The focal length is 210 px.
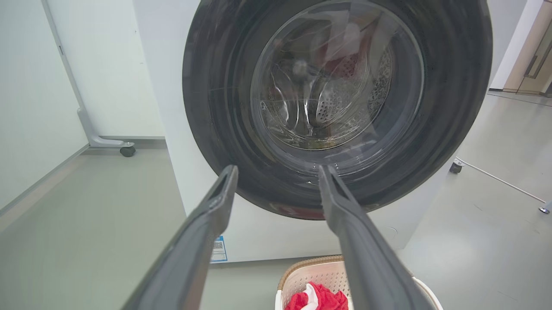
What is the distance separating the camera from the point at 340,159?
0.442m

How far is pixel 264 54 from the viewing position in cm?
30.8

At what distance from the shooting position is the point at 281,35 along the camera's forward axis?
0.981 feet

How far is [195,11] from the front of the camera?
0.277 meters

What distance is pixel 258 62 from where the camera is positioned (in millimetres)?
312

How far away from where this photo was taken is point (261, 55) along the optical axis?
30.7 cm

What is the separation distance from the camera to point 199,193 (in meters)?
0.433
